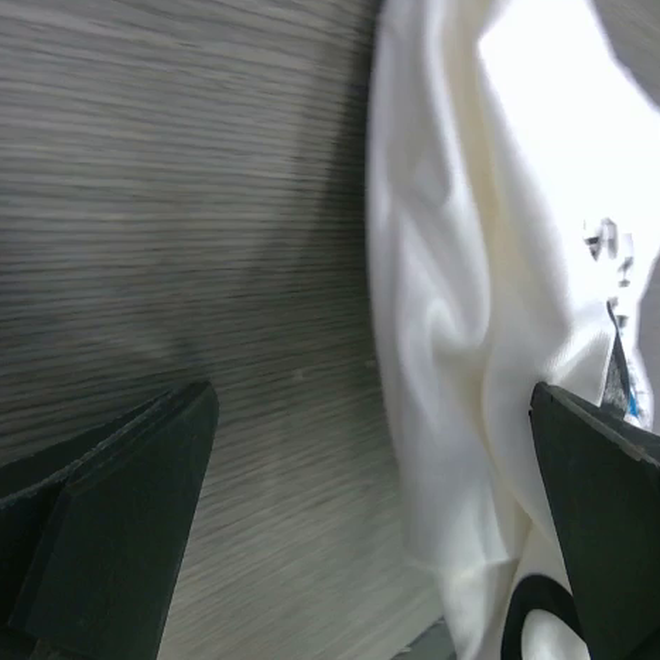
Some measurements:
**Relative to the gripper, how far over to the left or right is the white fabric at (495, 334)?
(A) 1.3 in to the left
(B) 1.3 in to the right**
(B)

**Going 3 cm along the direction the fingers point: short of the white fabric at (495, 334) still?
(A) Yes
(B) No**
(B)

